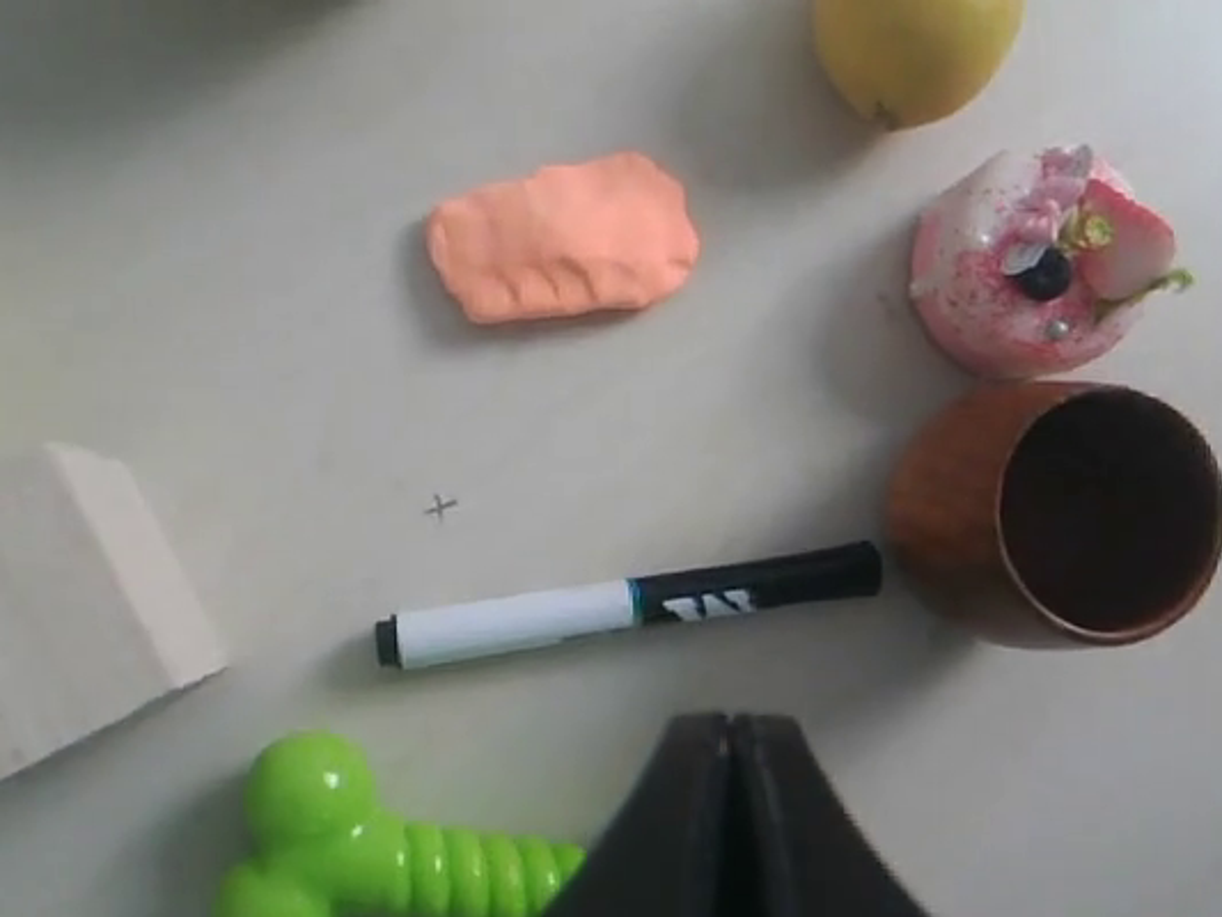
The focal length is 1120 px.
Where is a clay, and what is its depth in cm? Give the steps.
Position in the image: (574, 239)
Edge pixels: (436, 268), (689, 219)
Size in the image = √((689 − 436)² + (268 − 219)²) = 258 px
Real size ≈ 7.4 cm
Depth = focal length × real size / size in the image = 1120 × 7.4 / 258 = 32.1 cm
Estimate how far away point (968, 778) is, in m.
0.354
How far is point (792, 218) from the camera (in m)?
0.348
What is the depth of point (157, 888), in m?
0.298
